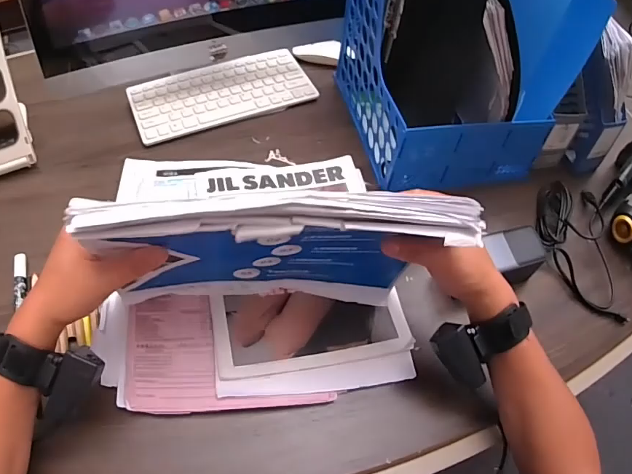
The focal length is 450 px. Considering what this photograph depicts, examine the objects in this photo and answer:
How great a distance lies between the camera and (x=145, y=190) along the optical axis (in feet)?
1.691

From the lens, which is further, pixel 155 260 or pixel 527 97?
pixel 527 97

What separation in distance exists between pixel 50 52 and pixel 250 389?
778mm

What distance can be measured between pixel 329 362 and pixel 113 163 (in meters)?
0.375

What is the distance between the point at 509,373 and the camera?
38.0cm

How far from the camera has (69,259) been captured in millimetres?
307

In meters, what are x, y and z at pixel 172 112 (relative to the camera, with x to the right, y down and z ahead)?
(-0.204, -0.179, 0.604)

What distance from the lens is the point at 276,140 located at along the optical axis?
62.0 cm

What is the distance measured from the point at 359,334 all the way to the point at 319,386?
7.2 cm

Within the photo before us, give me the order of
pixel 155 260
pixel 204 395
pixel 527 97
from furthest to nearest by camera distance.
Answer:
pixel 527 97 > pixel 204 395 > pixel 155 260

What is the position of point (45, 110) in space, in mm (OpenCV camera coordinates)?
(-425, -195, 594)

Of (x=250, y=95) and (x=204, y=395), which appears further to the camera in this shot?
(x=250, y=95)

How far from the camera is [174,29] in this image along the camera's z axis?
2.609 feet

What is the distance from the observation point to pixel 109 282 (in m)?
0.315

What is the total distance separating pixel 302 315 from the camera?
46.3 cm

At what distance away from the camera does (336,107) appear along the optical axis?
2.237 ft

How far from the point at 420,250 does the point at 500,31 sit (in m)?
0.265

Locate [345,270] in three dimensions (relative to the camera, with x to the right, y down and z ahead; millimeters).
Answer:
(30, 34, 453)

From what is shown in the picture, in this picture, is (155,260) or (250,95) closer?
(155,260)

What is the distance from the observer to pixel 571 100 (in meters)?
0.630

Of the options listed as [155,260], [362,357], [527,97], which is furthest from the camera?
[527,97]

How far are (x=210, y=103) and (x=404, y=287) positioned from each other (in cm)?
37.9

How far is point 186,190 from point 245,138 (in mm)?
135
